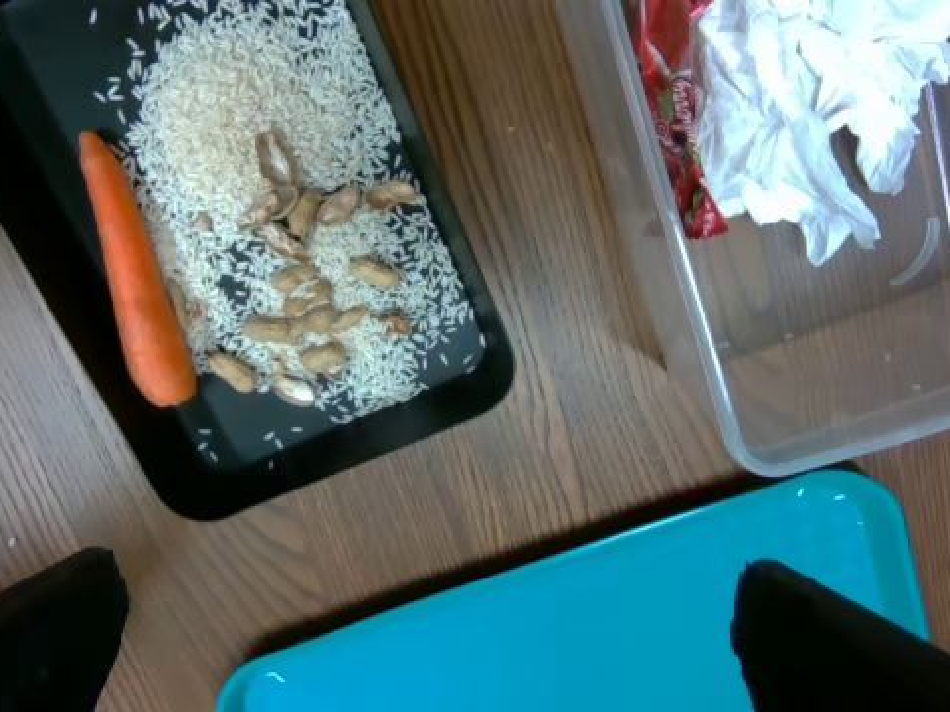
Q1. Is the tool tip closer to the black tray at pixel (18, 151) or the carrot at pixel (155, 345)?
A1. carrot

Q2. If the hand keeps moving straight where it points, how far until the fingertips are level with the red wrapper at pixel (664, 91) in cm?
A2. 22.3

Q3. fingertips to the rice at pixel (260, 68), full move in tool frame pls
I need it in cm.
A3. left 8.0, up 6.3 and forward 25.5

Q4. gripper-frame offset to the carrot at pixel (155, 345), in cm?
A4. left 13.3, down 5.8 and forward 20.9

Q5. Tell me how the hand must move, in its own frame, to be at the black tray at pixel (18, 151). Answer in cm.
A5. left 19.6, up 2.8 and forward 24.2

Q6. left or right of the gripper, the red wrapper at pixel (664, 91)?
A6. right

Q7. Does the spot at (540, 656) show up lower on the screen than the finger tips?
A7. yes

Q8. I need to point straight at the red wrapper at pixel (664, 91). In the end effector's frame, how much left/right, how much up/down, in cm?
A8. right 9.8 and up 5.4

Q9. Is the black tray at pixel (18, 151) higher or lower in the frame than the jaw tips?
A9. higher

